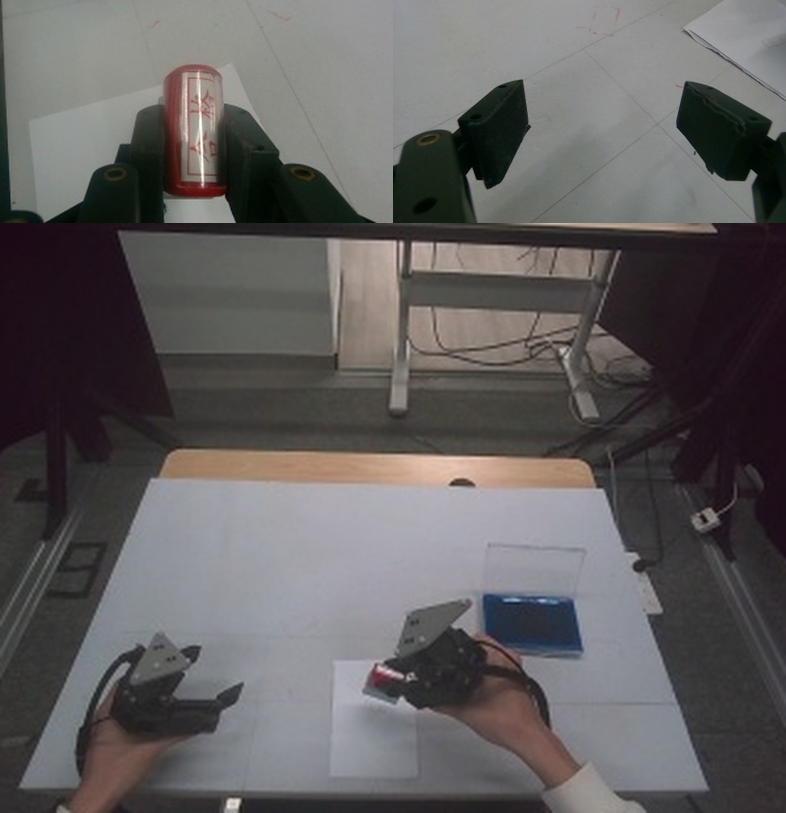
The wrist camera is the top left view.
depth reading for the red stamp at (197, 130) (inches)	3.6
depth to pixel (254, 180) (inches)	3.0
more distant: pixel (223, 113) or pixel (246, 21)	pixel (246, 21)
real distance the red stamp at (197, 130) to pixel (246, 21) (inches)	6.6
